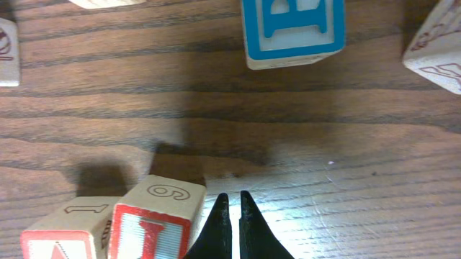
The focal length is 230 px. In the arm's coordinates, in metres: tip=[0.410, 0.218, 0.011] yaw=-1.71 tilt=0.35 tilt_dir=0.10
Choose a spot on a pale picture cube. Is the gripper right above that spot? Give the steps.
Pale picture cube: pixel (157, 211)
Where the gripper would land: (231, 197)
Gap right in the image ≈ -0.024 m
Gap up in the image ≈ 0.006 m, after correcting for the viewing angle (in raw pixels, the point is below the landing spot)
Image right, in the arm's axes = (cos(yaw), sin(yaw)) = (cos(-1.71), sin(-1.71)) = (-0.139, -0.990)
Image up, in the arm's axes = (-sin(yaw), cos(yaw)) = (0.990, -0.139)
Move = gap right * image right + gap up * image up = -0.024 * (-0.139, -0.990) + 0.006 * (0.990, -0.139) = (0.009, 0.023) m
Goal = tip + move = (0.410, 0.218) + (0.009, 0.023) = (0.419, 0.241) m
Length of the move = sqrt(0.009^2 + 0.023^2) = 0.025 m
Lined up (within 0.02 m)? 0.025 >= 0.02, so no
